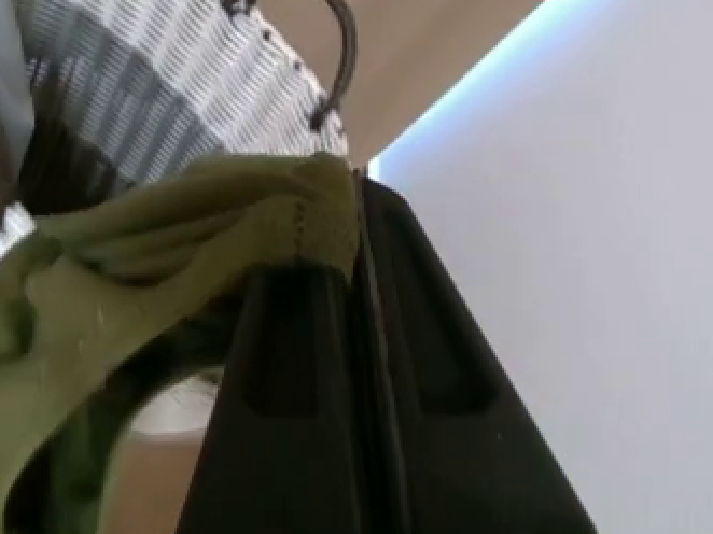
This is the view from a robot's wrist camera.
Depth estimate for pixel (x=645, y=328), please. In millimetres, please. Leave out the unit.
711
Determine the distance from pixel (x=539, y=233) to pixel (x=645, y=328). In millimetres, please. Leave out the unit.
186
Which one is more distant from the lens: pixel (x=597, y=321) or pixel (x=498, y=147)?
pixel (x=498, y=147)
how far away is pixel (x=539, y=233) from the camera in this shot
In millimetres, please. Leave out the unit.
857
